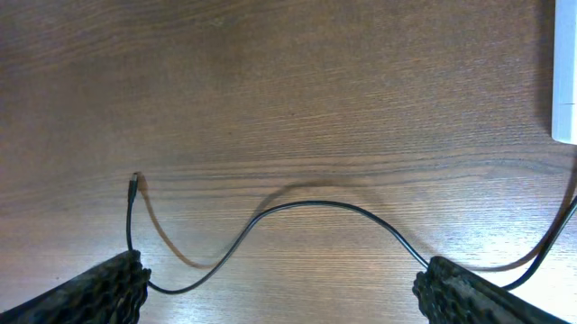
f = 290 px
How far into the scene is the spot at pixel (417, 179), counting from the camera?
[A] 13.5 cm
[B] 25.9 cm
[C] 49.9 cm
B
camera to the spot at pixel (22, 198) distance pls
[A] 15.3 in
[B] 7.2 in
A
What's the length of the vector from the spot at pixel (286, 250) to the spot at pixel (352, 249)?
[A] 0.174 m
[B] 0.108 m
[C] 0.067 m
C
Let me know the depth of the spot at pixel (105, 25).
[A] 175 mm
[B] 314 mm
B
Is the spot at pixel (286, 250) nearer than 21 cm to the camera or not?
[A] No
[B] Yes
A
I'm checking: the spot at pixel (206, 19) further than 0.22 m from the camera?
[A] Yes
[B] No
A
